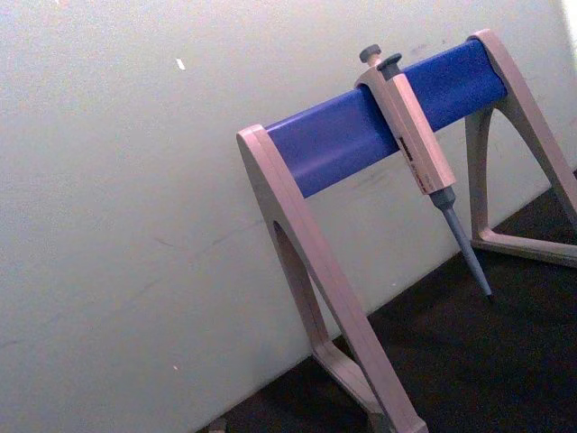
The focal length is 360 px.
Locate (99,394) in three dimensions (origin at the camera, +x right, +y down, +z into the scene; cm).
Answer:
(-20.3, 19.5, 37.5)

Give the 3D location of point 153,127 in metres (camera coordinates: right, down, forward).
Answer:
(-0.134, -0.082, 0.347)

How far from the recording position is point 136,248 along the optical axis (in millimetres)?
362

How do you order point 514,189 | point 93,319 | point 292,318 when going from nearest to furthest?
point 93,319
point 292,318
point 514,189

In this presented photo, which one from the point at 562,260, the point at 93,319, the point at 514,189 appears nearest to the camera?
the point at 562,260

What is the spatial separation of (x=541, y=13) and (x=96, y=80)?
557mm

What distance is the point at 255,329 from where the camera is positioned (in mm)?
419

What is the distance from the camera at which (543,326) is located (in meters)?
0.26

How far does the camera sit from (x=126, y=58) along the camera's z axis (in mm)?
327

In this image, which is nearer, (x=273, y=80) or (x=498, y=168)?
(x=273, y=80)

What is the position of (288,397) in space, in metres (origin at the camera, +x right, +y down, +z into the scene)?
(-0.002, 0.173, 0.329)

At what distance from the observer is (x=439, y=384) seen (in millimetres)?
241

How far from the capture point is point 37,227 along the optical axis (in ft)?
1.08

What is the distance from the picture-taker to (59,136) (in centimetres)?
32.2

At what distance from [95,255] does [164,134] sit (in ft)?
0.45

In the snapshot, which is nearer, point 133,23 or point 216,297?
point 133,23

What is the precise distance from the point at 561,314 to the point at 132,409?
1.378 feet

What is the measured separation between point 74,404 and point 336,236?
0.34 m

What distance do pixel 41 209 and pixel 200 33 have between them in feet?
0.74

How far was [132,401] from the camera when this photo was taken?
0.39 m

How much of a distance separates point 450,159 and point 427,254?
0.13 metres

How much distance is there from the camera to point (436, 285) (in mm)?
372

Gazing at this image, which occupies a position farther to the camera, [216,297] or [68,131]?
[216,297]
